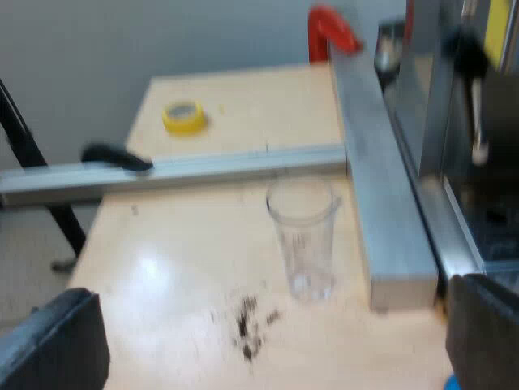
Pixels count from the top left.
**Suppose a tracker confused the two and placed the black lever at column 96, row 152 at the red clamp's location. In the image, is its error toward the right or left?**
right

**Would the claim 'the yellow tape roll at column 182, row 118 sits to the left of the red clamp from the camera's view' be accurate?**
yes

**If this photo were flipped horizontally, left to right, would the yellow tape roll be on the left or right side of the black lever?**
left

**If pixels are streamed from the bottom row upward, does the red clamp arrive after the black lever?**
yes

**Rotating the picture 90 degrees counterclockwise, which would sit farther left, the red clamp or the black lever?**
the red clamp

